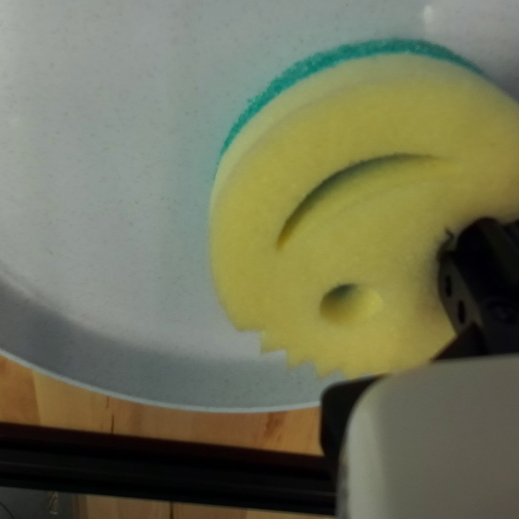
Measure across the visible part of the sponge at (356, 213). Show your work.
Real span ≈ 9.8 cm
Edge pixels: (261, 344), (464, 68)
Span in the image = √((464 - 261)² + (344 - 68)²) = 343 px
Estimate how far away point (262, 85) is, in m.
0.152
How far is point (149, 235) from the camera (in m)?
0.180
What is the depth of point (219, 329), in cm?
20.1
